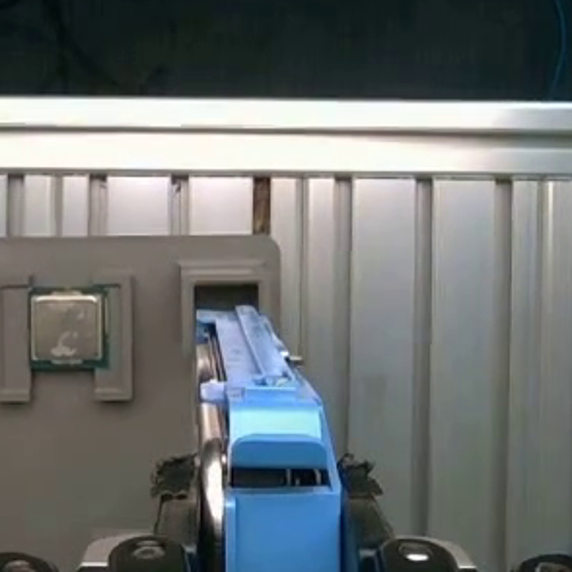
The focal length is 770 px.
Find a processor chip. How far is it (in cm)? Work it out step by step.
Position in the image: (67, 316)
Edge pixels: (67, 290), (67, 366)
Size in pixels = 366 - 290 = 76 px
True size: about 3.5 cm
Depth = focal length * true size / size in pixels = 770 * 3.5 / 76 = 35.5 cm
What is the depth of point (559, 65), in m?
1.218
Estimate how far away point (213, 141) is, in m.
0.374
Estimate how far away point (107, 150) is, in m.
0.372
